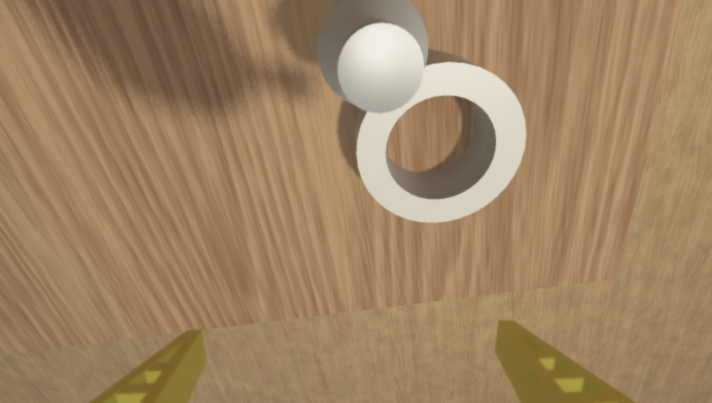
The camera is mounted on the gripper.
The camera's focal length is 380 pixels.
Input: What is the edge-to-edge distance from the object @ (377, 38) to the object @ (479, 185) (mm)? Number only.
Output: 5
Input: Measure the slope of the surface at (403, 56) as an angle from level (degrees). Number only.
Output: 0
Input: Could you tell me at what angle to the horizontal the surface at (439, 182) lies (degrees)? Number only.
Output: 90
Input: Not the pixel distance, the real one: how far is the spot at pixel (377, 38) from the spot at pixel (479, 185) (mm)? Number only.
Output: 174
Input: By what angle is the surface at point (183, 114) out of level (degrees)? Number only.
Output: 0
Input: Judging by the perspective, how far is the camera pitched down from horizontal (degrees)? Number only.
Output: 61
